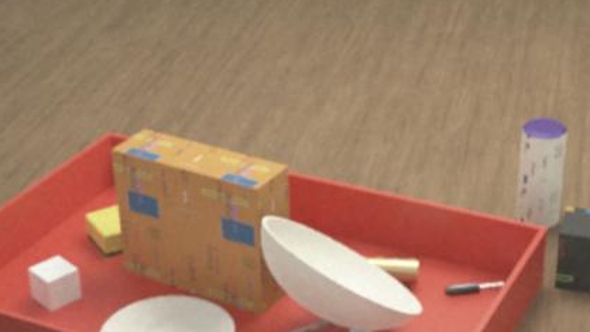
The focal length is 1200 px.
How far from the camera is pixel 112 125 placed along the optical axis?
1.808 metres

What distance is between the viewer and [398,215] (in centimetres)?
143.9

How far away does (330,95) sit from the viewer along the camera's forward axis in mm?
1886

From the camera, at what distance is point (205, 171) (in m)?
1.308

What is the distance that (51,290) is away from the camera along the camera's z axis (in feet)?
4.432

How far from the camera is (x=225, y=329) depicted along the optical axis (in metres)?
1.290

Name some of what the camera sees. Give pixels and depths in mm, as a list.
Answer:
- bowl (340, 269): 1332 mm
- can (541, 173): 1459 mm

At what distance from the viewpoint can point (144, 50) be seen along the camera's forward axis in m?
2.073
